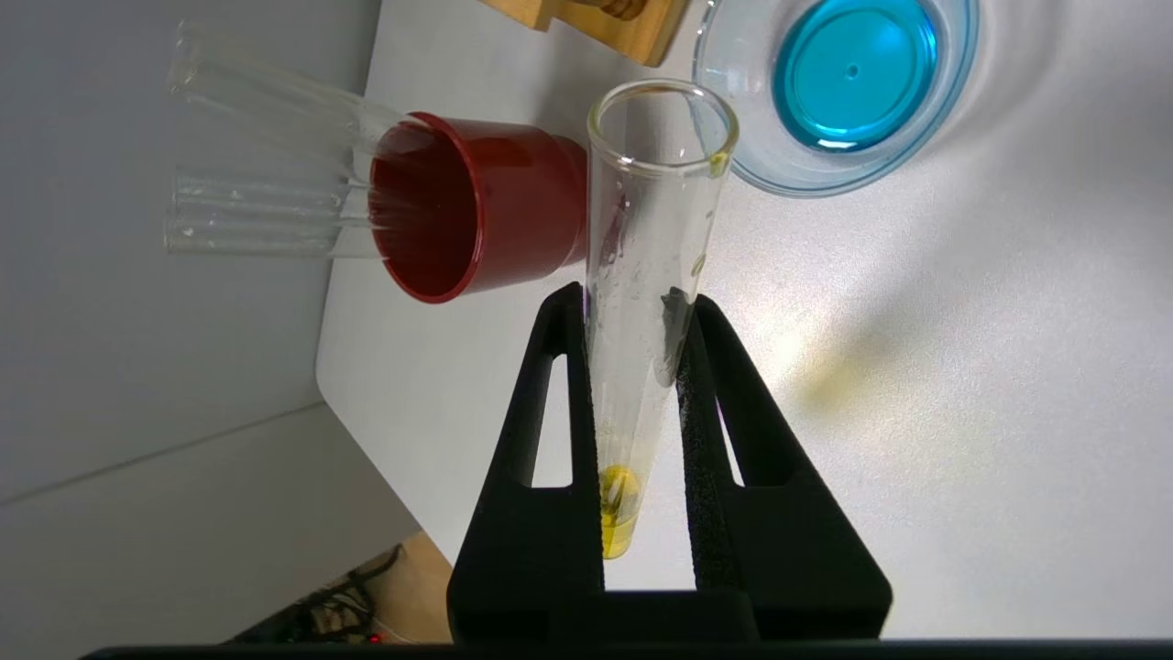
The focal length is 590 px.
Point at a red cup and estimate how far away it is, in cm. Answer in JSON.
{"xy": [478, 181], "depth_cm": 23.4}
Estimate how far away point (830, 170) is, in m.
0.229
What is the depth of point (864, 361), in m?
0.239
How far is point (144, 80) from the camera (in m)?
0.334
